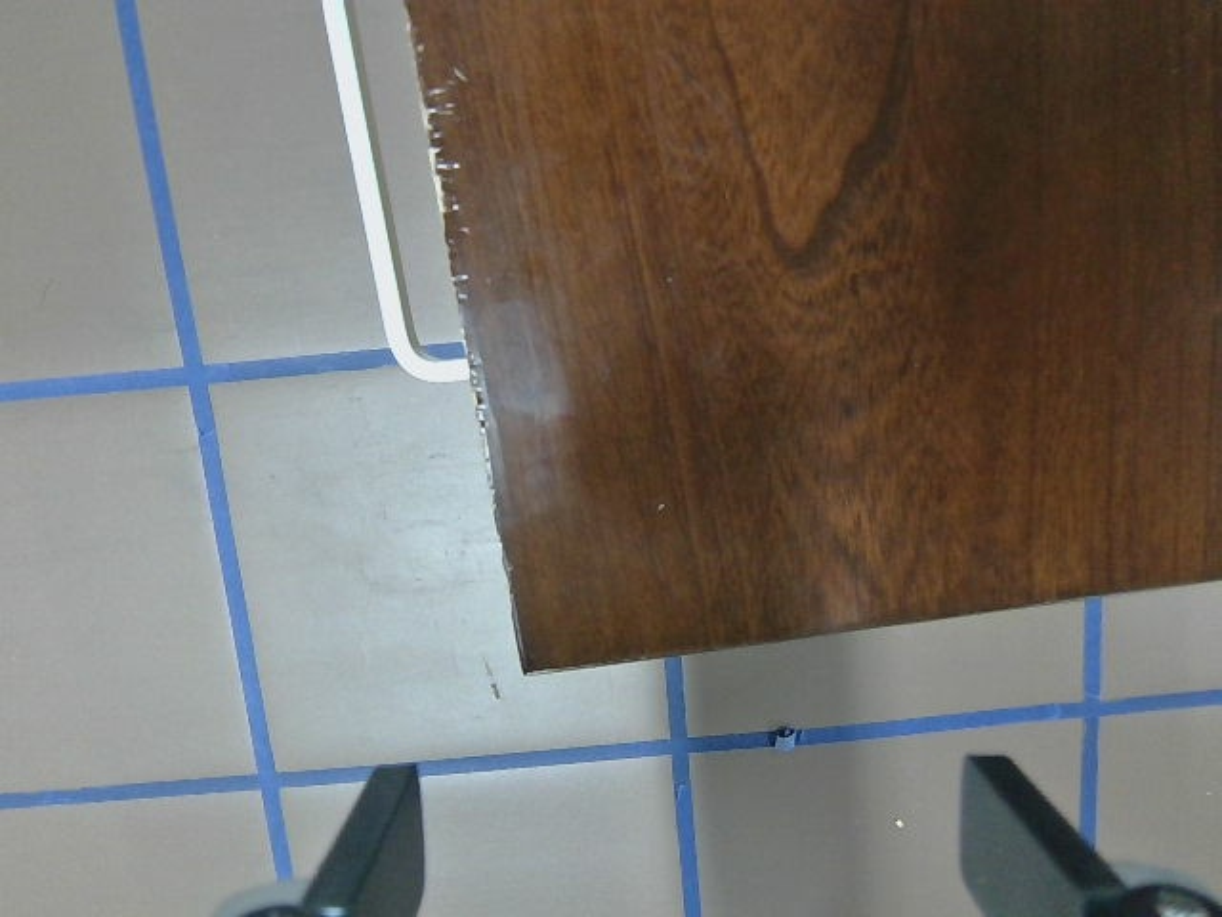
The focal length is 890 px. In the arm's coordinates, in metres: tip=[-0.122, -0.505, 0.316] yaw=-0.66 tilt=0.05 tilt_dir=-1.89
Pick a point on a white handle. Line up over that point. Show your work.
White handle: at (371, 191)
Where the gripper would land: (653, 590)
Offset right in the picture ~ -0.092 m
Offset up in the picture ~ 0.126 m
Picture right, in the arm's axes = (cos(yaw), sin(yaw)) = (cos(-0.66), sin(-0.66)) = (0.790, -0.613)
Picture up, in the arm's axes = (-sin(yaw), cos(yaw)) = (0.613, 0.790)
Move = offset right * picture right + offset up * picture up = -0.092 * (0.790, -0.613) + 0.126 * (0.613, 0.790) = (0.005, 0.156) m
New position = tip + move = (-0.122, -0.505) + (0.005, 0.156) = (-0.117, -0.349) m
Length of the move = sqrt(0.005**2 + 0.156**2) = 0.156 m
Lined up before the move (within 0.02 m)? 0.156 >= 0.02, so no
